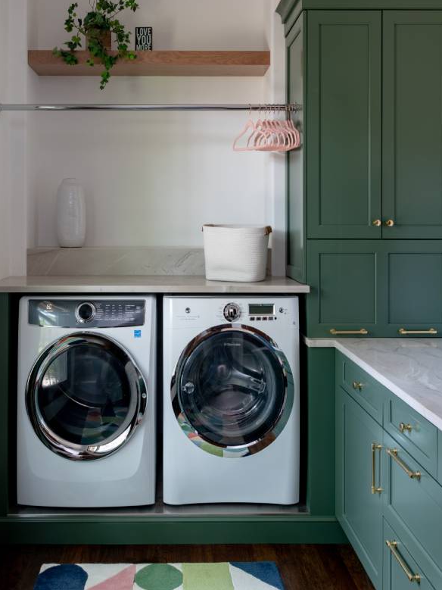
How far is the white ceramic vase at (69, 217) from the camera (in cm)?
345.7
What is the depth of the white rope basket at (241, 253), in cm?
299.8
